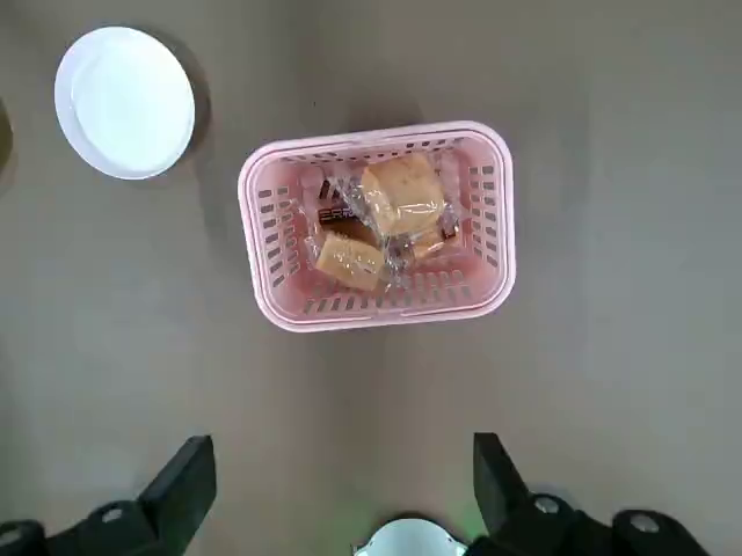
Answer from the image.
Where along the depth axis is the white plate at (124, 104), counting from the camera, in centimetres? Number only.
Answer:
59
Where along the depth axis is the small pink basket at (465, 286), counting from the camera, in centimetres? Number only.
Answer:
52
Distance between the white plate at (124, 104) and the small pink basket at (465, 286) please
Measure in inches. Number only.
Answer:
20
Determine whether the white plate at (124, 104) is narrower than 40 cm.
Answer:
yep
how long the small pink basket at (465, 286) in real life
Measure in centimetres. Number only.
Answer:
27
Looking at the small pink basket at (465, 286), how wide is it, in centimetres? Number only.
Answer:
19
